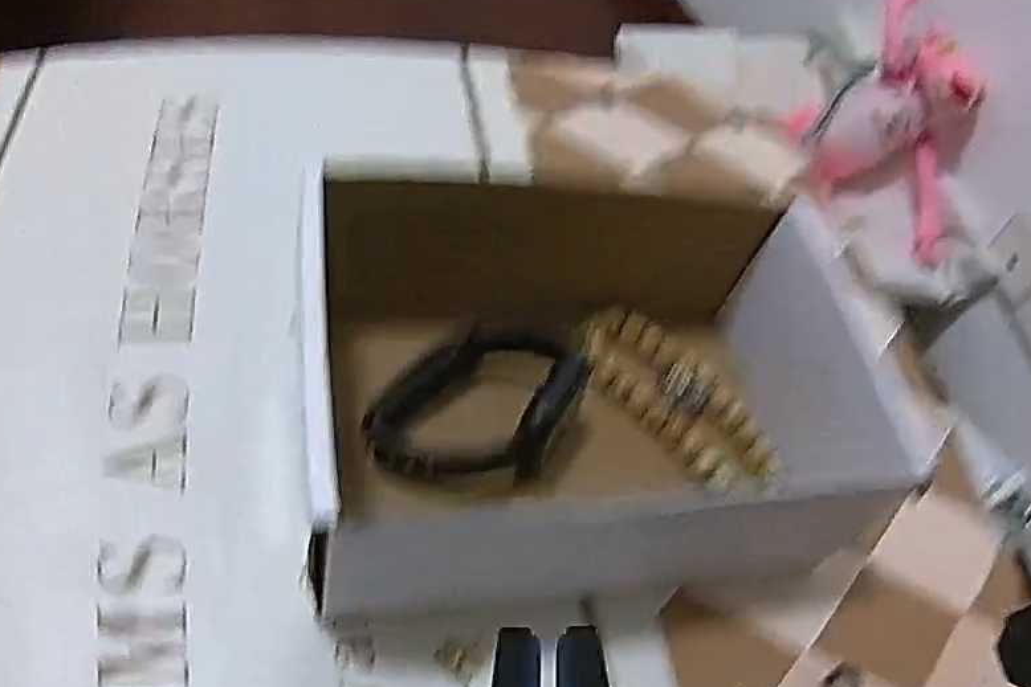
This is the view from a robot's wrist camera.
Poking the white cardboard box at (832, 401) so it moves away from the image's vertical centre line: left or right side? Left.
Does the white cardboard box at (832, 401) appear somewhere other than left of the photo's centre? Yes.
